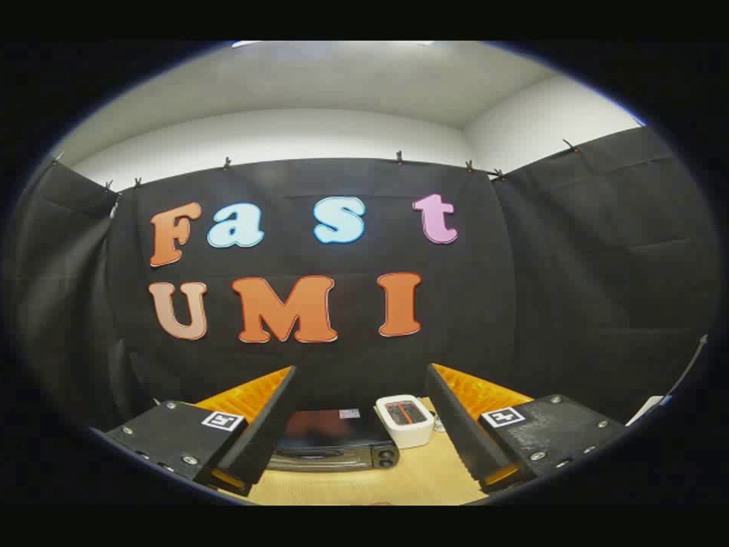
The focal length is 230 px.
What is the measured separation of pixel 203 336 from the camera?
817 mm

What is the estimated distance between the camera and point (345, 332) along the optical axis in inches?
37.68

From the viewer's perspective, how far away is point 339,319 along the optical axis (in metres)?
0.956

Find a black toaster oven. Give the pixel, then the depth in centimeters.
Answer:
(333, 441), 45.0 centimeters

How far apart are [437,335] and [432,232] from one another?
51.0 cm

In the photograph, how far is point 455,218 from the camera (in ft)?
3.612

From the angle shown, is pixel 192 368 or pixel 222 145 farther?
pixel 222 145

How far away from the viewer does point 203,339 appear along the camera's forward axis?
0.817 meters

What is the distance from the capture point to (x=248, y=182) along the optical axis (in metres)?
0.932

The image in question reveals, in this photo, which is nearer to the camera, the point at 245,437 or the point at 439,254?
the point at 245,437

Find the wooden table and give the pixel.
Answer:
(394, 482)

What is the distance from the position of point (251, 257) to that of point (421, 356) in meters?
0.944

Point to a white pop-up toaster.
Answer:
(405, 419)

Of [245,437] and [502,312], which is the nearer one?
[245,437]

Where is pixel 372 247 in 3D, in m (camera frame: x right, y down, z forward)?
(0.035, -0.117, 1.004)

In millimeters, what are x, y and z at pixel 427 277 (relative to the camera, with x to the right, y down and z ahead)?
(305, 18, 1034)

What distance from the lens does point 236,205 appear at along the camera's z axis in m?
0.904

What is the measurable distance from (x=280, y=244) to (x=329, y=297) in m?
0.322

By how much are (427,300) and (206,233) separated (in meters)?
1.149

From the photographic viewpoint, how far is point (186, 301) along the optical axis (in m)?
0.806
